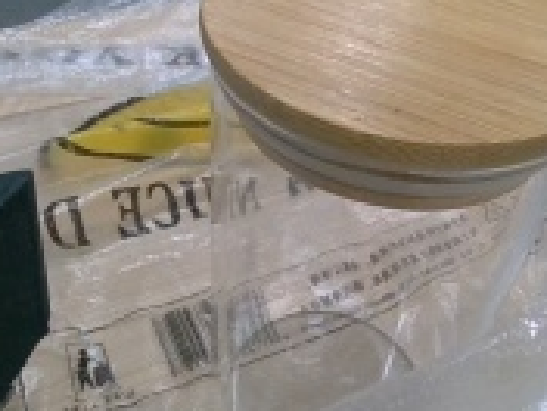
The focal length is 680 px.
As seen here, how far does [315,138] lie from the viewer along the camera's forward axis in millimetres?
89

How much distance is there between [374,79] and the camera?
93mm

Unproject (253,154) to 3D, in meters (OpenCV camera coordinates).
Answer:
(-0.003, -0.008, 0.105)

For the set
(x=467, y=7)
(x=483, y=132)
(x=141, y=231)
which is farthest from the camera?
(x=141, y=231)

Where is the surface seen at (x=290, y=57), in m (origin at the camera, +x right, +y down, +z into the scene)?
(0.002, -0.021, 0.095)

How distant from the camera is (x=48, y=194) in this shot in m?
0.227

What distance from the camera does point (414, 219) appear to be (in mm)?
103

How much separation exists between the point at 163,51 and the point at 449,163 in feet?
0.625

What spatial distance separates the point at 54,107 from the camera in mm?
239

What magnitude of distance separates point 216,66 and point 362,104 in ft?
0.076

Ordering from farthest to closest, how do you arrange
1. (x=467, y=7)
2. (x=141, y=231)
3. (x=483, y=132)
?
(x=141, y=231)
(x=467, y=7)
(x=483, y=132)

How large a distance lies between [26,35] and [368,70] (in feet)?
0.594

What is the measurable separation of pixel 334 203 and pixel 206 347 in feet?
0.383

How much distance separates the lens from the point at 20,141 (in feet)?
0.783

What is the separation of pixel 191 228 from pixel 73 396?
69 mm

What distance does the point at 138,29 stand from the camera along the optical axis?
25.3 centimetres

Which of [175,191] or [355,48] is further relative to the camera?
[175,191]

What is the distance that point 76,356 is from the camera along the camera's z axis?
0.201 m

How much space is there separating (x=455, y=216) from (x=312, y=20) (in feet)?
0.122

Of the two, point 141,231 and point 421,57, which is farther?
point 141,231

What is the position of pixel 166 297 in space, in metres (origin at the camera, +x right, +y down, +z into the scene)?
(-0.034, 0.029, 0.218)

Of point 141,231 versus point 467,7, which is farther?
point 141,231

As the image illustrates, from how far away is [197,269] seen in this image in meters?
0.226
